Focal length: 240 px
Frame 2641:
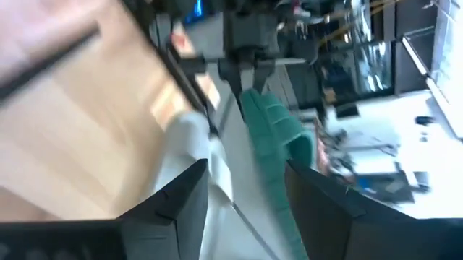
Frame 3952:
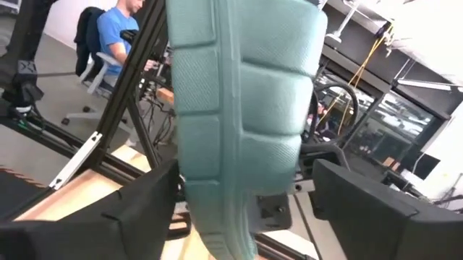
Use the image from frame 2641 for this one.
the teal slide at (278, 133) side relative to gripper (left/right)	Right
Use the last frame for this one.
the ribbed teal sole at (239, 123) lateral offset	Left 0.7 cm
